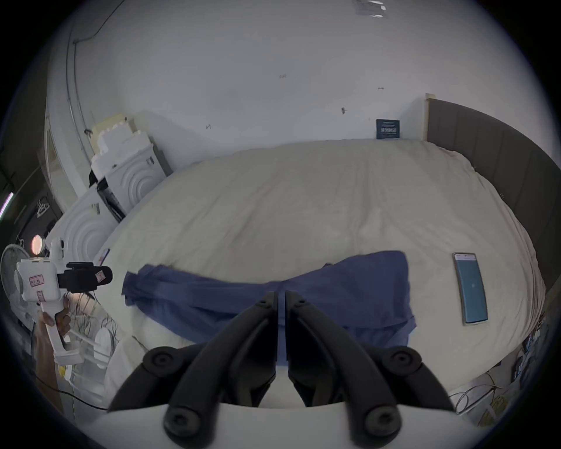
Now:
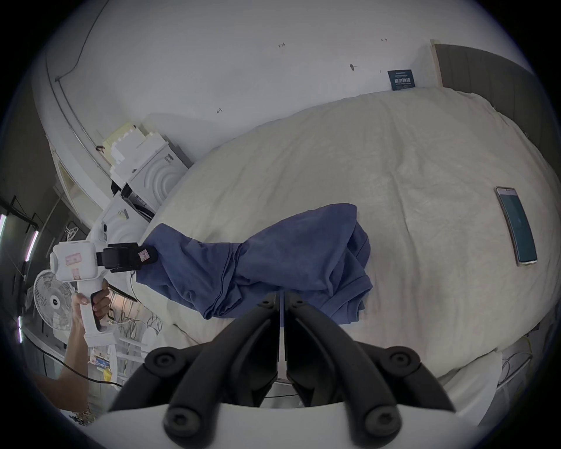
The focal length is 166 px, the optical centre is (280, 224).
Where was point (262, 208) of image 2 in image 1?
[228, 246]
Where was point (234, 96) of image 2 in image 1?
[226, 115]
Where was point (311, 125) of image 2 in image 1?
[291, 164]
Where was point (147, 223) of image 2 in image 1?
[116, 224]
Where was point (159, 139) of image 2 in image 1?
[145, 139]
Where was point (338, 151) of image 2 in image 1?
[308, 201]
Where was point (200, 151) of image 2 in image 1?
[182, 161]
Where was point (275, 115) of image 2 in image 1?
[260, 143]
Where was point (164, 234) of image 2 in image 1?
moved
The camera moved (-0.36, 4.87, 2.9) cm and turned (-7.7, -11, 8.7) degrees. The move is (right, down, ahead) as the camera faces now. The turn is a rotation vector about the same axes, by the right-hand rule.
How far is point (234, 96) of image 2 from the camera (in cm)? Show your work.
Same point in image 1: (226, 115)
Lens distortion: too large to triangulate
Depth ≈ 92.8 cm
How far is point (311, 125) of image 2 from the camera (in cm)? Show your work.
Same point in image 1: (291, 164)
Lens distortion: too large to triangulate
Depth ≈ 59.2 cm
